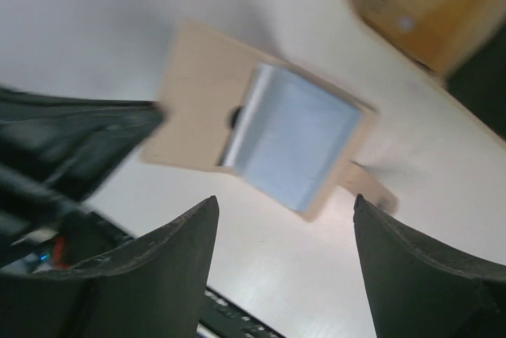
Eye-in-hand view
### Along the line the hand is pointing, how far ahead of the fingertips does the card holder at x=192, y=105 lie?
8.7 centimeters.

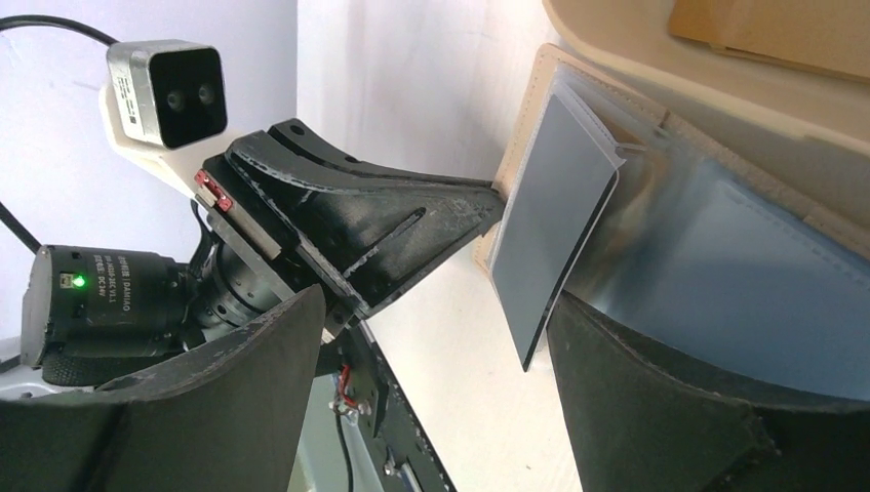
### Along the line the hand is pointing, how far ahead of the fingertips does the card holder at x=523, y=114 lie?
7.2 centimeters.

